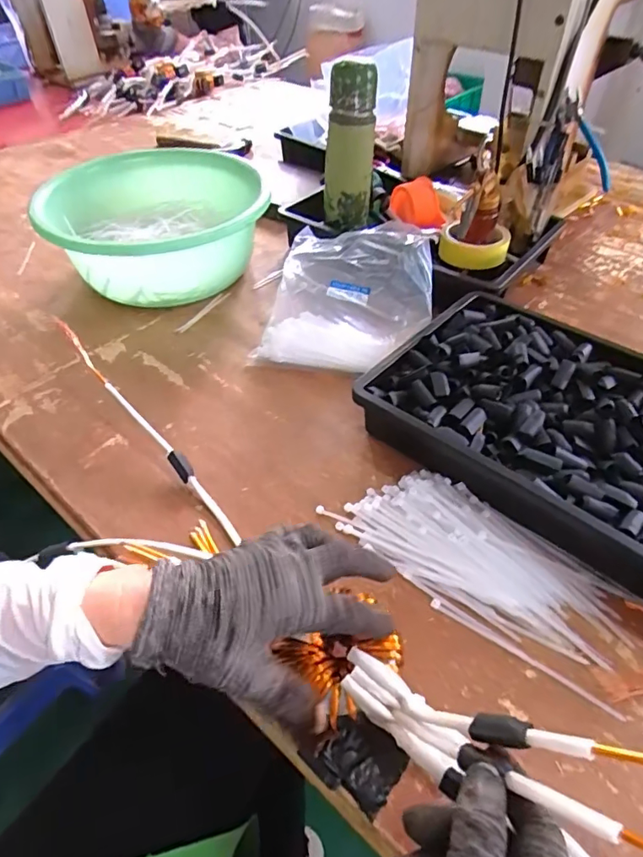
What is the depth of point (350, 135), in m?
0.671
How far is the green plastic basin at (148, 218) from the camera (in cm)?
73.4
